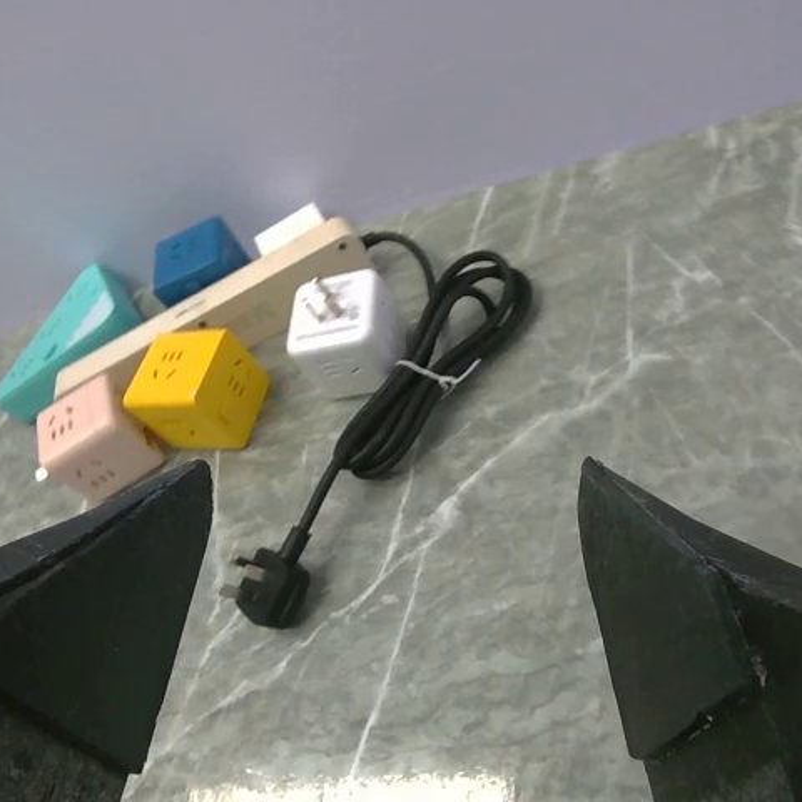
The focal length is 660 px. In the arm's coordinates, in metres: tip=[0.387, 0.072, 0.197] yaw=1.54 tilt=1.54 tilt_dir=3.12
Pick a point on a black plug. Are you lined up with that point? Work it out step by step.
Black plug: pixel (269, 593)
Spot straight below the gripper: (556, 689)
Offset right in the picture ≈ -0.135 m
Offset up in the picture ≈ 0.051 m
Picture right, in the arm's axes = (cos(yaw), sin(yaw)) = (cos(1.54), sin(1.54)) = (0.031, 1.000)
Picture up, in the arm's axes = (-sin(yaw), cos(yaw)) = (-1.000, 0.031)
Move = offset right * picture right + offset up * picture up = -0.135 * (0.031, 1.000) + 0.051 * (-1.000, 0.031) = (-0.055, -0.133) m
New position = tip + move = (0.387, 0.072) + (-0.055, -0.133) = (0.332, -0.061) m
Distance to move = sqrt((-0.055)^2 + (-0.133)^2) = 0.144 m
Lined up (within 0.02 m)? 0.144 >= 0.02, so no
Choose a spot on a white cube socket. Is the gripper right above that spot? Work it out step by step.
White cube socket: pixel (340, 331)
Spot straight below the gripper: (556, 689)
Offset right in the picture ≈ -0.090 m
Offset up in the picture ≈ 0.189 m
Picture right, in the arm's axes = (cos(yaw), sin(yaw)) = (cos(1.54), sin(1.54)) = (0.031, 1.000)
Picture up, in the arm's axes = (-sin(yaw), cos(yaw)) = (-1.000, 0.031)
Move = offset right * picture right + offset up * picture up = -0.090 * (0.031, 1.000) + 0.189 * (-1.000, 0.031) = (-0.192, -0.084) m
New position = tip + move = (0.387, 0.072) + (-0.192, -0.084) = (0.195, -0.012) m
Distance to move = sqrt((-0.192)^2 + (-0.084)^2) = 0.210 m
Lined up (within 0.02 m)? 0.210 >= 0.02, so no
